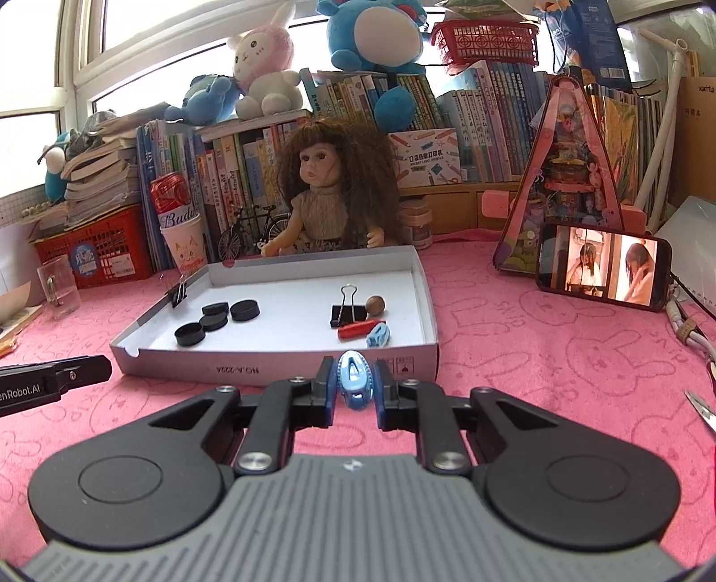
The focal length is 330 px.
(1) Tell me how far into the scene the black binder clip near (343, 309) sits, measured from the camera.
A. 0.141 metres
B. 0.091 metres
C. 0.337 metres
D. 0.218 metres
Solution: C
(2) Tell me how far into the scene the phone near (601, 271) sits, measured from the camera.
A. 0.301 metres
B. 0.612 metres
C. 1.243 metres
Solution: A
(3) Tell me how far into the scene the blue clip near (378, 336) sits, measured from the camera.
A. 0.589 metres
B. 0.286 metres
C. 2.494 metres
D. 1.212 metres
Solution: B
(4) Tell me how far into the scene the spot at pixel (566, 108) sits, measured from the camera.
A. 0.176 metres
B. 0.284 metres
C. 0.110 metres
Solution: B
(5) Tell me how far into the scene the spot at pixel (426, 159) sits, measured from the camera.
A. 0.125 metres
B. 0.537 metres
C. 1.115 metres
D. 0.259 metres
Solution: B
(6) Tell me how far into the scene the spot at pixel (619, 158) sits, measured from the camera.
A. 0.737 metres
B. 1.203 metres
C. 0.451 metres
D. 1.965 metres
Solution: C
